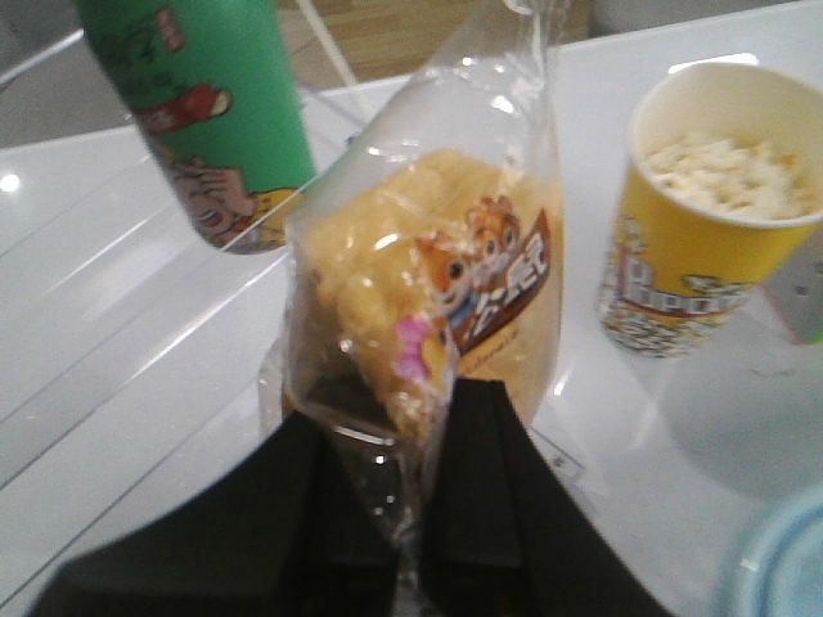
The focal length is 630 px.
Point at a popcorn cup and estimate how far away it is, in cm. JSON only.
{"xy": [687, 264], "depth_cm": 35.2}
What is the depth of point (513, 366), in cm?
14.1
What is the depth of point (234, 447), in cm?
45.0
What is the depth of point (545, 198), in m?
0.135
